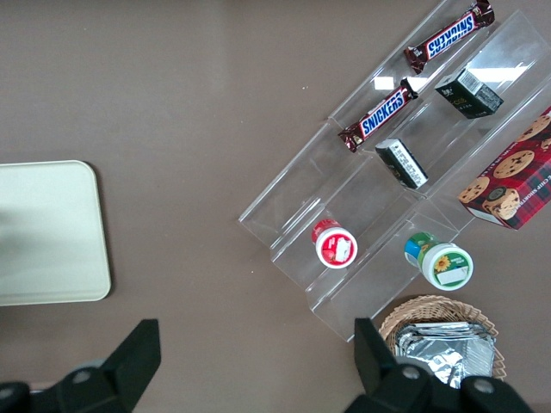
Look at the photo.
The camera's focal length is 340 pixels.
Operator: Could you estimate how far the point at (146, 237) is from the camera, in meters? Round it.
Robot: about 0.62 m
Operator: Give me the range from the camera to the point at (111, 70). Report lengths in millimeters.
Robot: about 577 mm
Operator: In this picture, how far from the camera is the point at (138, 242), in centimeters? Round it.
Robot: about 62 cm
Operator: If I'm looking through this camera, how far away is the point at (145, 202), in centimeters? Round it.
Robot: about 61 cm
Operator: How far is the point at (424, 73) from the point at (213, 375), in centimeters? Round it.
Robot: about 66 cm
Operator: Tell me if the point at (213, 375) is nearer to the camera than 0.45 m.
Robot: no
